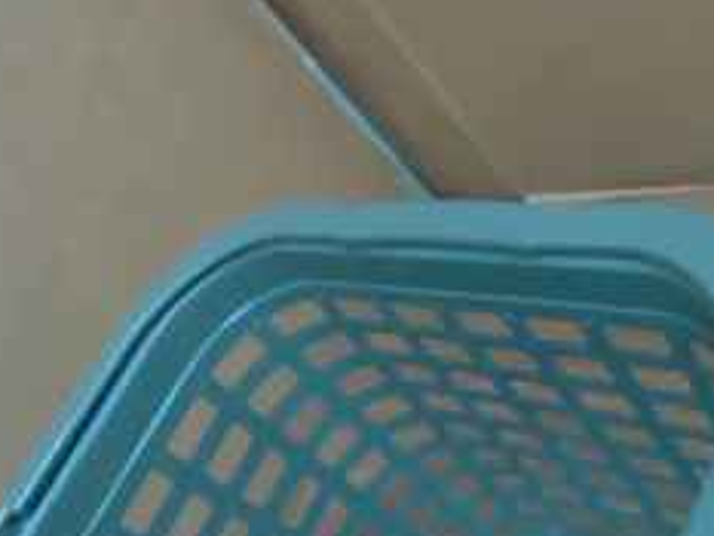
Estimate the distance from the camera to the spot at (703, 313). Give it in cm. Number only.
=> 27.3
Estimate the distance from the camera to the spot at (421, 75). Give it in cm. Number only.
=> 79.2
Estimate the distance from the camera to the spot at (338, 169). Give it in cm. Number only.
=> 87.7
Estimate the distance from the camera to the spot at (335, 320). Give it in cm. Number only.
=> 45.6
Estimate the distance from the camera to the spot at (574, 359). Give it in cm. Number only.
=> 37.5
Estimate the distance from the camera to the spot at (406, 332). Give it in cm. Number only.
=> 42.4
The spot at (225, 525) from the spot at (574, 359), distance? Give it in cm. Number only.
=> 18.9
